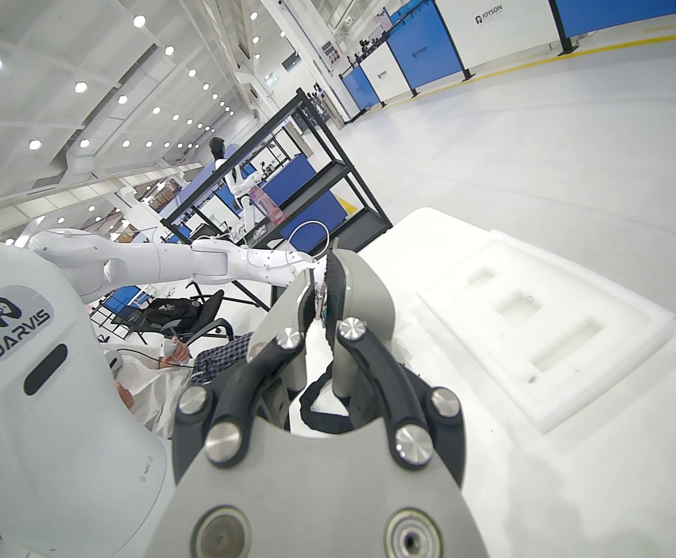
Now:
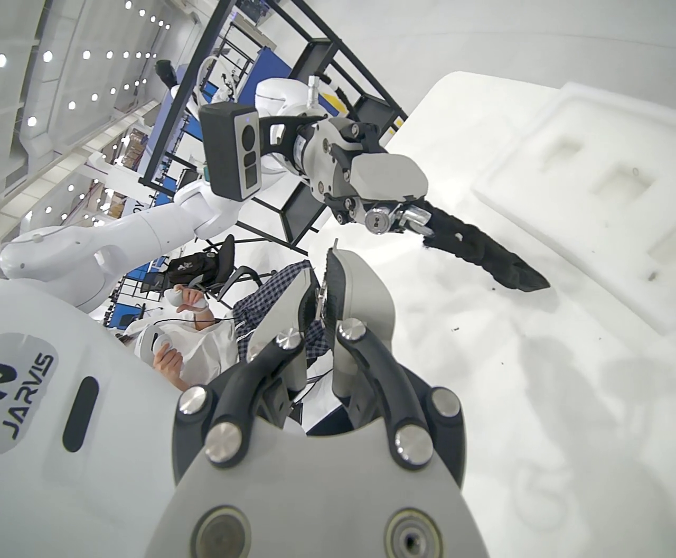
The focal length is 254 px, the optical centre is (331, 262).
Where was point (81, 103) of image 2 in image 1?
[135, 145]
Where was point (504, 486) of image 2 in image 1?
out of view
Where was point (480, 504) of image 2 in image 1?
out of view
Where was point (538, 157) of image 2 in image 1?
[465, 277]
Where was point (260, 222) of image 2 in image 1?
[254, 287]
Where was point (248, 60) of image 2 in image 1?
[286, 157]
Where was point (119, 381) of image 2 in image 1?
[82, 360]
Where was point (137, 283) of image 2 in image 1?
[111, 314]
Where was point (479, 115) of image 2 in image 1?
[436, 240]
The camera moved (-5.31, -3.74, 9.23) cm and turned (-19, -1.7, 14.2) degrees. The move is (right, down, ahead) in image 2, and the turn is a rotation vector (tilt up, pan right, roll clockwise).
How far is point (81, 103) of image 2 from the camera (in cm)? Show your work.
Match in image 1: (135, 145)
Lens distortion: too large to triangulate
Depth by eye ≈ 445.2 cm
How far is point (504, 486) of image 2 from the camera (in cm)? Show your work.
Match in image 1: out of view, so can't triangulate
Depth by eye ≈ 28.4 cm
